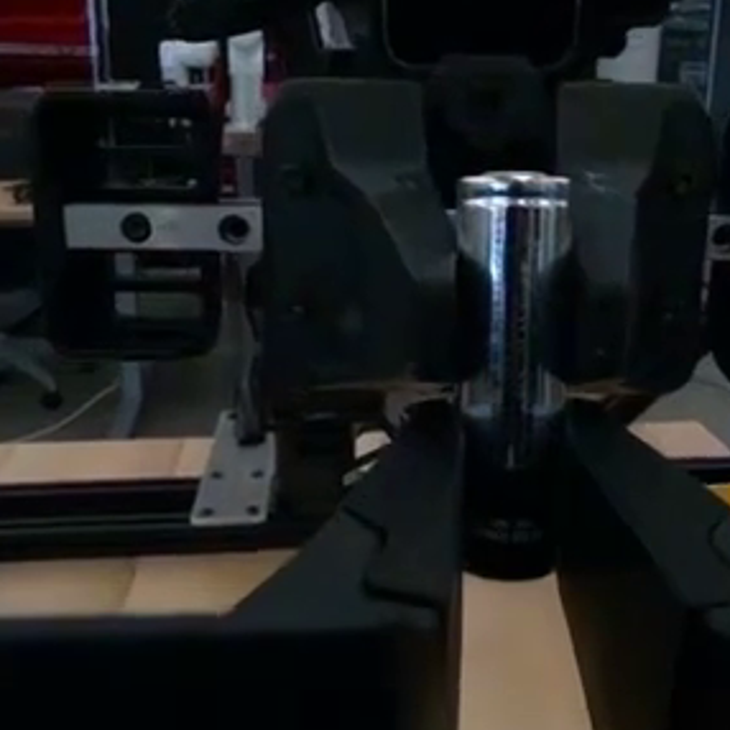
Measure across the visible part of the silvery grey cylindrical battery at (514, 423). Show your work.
True size ≈ 4.8 cm
Endpoints: (514, 172), (514, 578)
Apparent size = 578 − 172 = 406 px
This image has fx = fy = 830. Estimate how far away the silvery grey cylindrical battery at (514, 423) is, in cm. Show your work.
Distance from the camera = focal length × true size ÷ apparent size = 830 × 4.8 ÷ 406 = 9.8 cm
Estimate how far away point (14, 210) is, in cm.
246.6
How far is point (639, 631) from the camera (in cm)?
7.1
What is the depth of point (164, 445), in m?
0.698
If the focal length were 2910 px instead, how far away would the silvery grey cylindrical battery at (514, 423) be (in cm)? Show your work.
Distance from the camera = focal length × true size ÷ apparent size = 2910 × 4.8 ÷ 406 = 34.4 cm
